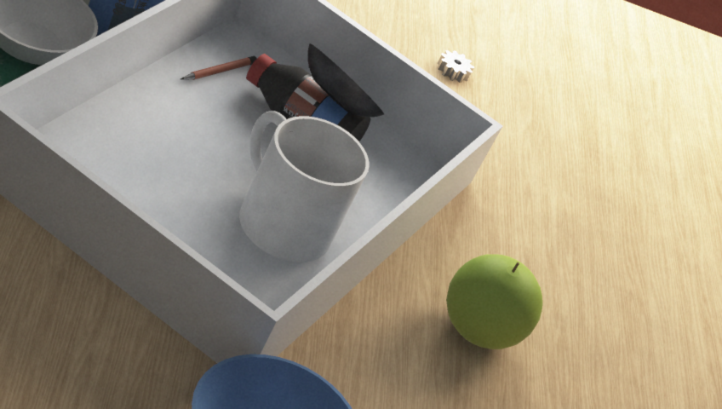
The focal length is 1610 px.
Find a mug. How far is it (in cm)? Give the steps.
Location: (297, 199)
Edge pixels: (293, 260), (314, 117)
Span in pixels = sqrt((314 - 293)^2 + (260 - 117)^2) = 145 px
Physical span: about 12.5 cm
Depth = focal length * physical span / span in pixels = 1610 * 12.5 / 145 = 138.8 cm
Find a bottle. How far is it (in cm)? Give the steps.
Location: (300, 95)
Edge pixels: (250, 67), (363, 134)
Span in pixels = sqrt((363 - 250)^2 + (134 - 67)^2) = 131 px
Physical span: about 12.3 cm
Depth = focal length * physical span / span in pixels = 1610 * 12.3 / 131 = 151.2 cm
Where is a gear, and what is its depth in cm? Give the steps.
Location: (455, 66)
Edge pixels: (439, 58), (470, 74)
Span in pixels = sqrt((470 - 439)^2 + (74 - 58)^2) = 35 px
Physical span: about 3.7 cm
Depth = focal length * physical span / span in pixels = 1610 * 3.7 / 35 = 170.2 cm
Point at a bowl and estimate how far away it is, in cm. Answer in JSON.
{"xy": [44, 28], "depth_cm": 149.2}
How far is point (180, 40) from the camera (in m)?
1.54
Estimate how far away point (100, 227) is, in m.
1.28
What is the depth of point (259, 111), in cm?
152.5
